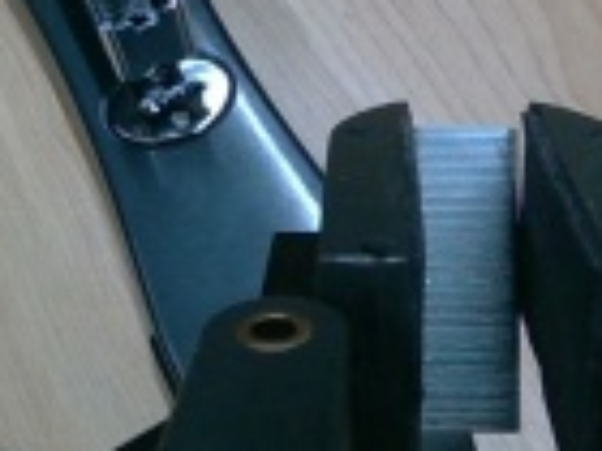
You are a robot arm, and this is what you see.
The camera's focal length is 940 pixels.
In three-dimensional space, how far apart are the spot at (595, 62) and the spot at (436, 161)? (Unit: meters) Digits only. 0.142
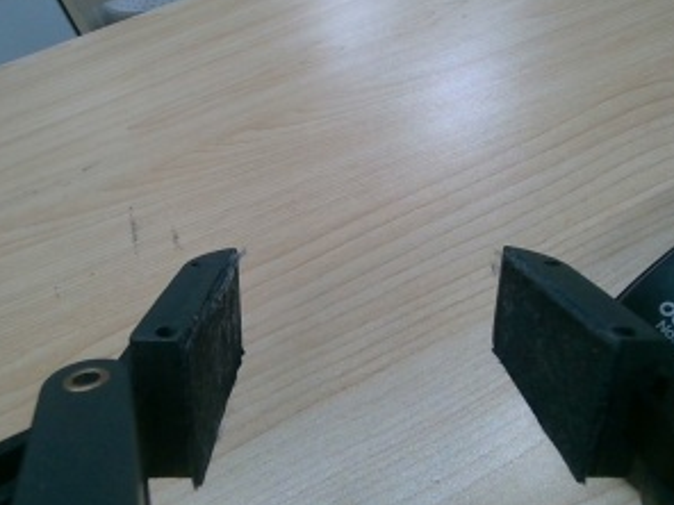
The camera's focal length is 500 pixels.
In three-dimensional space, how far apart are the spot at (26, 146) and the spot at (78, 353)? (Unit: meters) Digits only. 0.191
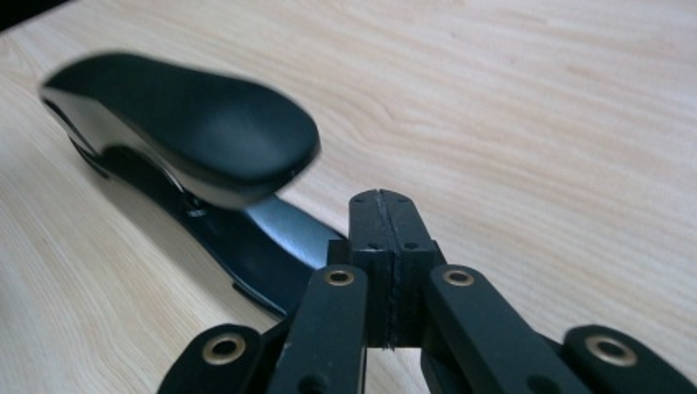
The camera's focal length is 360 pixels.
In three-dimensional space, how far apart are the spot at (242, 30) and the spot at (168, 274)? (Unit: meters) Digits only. 0.246
